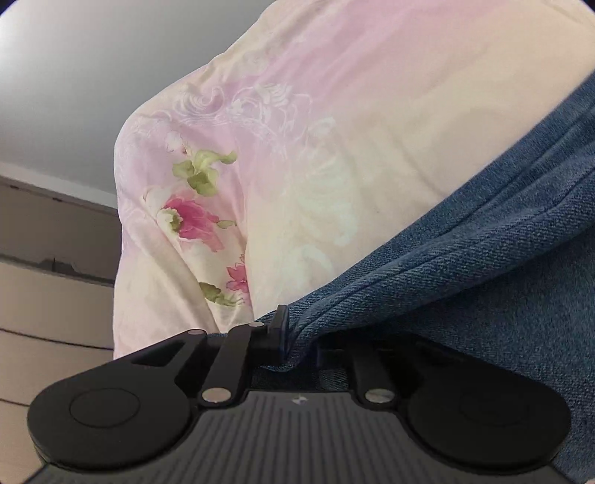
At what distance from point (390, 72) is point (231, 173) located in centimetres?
21.1

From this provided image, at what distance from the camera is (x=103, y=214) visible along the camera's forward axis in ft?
7.248

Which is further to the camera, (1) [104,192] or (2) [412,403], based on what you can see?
(1) [104,192]

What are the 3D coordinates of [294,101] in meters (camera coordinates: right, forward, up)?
(-0.004, 0.248, 0.146)

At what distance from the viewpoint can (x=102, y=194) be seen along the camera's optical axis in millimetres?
2252

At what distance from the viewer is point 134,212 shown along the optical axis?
14.01 inches

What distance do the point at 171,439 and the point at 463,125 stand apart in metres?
0.187

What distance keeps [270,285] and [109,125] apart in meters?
2.075

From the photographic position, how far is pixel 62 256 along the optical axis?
5.785 ft

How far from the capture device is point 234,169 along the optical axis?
12.19 inches

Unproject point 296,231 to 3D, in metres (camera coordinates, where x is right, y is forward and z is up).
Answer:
(-0.002, 0.209, 0.012)

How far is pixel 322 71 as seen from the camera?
0.226 m

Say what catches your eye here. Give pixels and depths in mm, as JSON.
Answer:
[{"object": "pink floral bedsheet", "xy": [298, 130], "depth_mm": 233}]

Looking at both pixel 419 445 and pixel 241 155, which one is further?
pixel 241 155

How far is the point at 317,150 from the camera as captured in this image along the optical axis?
20.9 centimetres

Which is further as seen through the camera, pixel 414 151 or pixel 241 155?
pixel 241 155

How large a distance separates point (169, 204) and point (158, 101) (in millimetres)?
288

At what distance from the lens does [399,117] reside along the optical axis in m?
0.160
